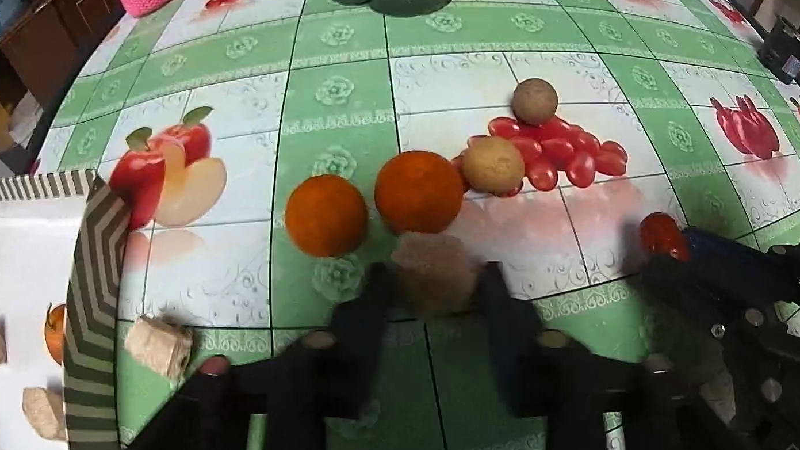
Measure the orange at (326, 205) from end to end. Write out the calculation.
Actual size ~ 2.9 cm
Edge pixels: (326, 174), (326, 256)
Apparent size = 256 - 174 = 82 px
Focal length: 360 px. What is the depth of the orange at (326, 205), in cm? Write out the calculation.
Distance = focal length * actual size / apparent size = 360 * 2.9 / 82 = 12.7 cm
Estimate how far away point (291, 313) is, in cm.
11.8
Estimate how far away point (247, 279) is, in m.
0.123
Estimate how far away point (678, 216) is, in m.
0.146
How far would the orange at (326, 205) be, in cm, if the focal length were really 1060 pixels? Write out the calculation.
Distance = focal length * actual size / apparent size = 1060 * 2.9 / 82 = 37.5 cm
